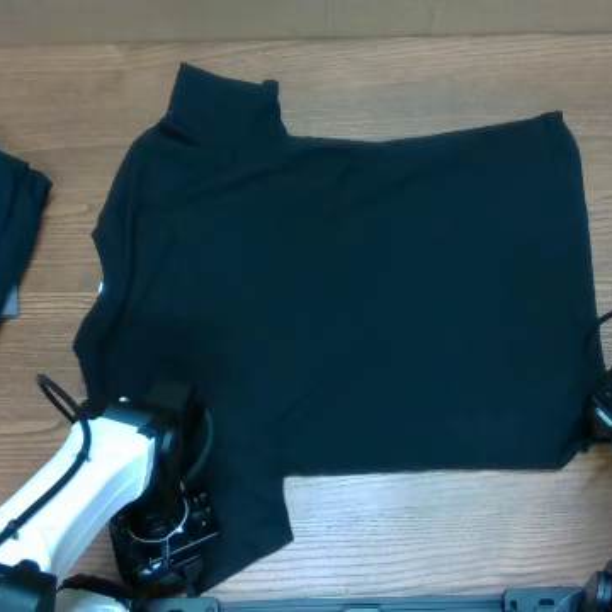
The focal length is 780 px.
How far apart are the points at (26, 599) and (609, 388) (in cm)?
60.7
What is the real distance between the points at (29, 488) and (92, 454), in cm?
5.7
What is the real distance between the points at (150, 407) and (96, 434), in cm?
6.3
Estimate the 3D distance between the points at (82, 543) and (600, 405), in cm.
52.9
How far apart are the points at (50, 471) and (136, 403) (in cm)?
11.8
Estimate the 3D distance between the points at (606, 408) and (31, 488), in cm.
56.2
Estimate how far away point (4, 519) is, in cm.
48.0
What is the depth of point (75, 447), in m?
0.57
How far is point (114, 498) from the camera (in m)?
0.57
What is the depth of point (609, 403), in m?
0.80
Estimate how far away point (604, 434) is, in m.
0.82
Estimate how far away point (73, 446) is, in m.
0.57
